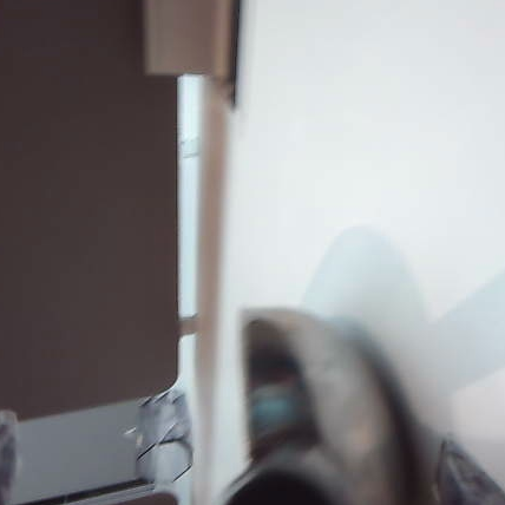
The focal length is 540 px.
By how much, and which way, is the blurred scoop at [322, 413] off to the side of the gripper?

right 23 mm

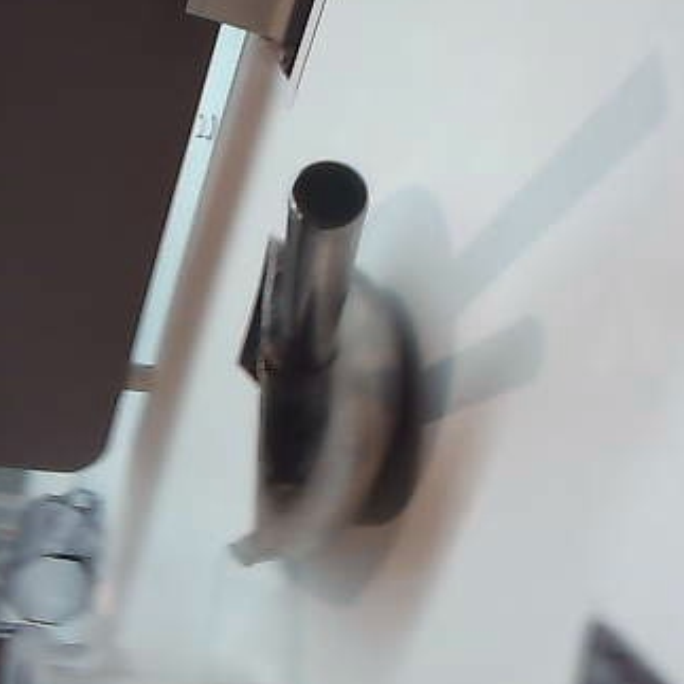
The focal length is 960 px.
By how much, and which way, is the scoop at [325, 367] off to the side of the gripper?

right 22 mm

